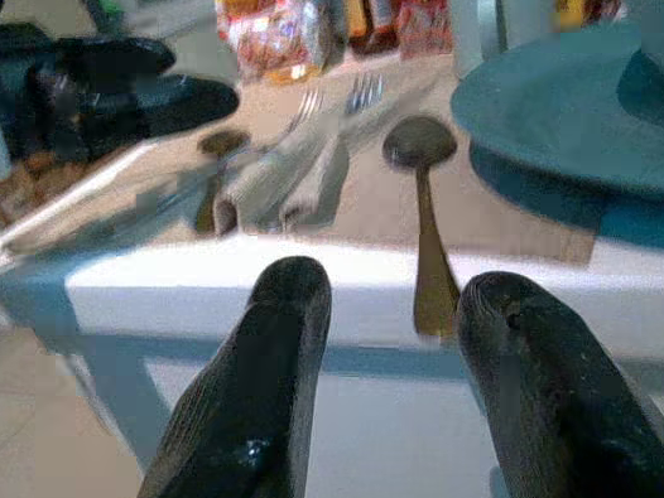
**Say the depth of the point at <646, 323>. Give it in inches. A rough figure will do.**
6 in or so.

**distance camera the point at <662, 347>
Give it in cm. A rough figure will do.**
It's roughly 17 cm from the lens.

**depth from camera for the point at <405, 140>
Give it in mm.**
287 mm from the camera.

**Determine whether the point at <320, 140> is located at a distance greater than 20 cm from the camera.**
yes

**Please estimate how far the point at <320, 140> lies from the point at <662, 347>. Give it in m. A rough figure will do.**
Estimated: 0.24 m.

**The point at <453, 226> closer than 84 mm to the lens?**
no

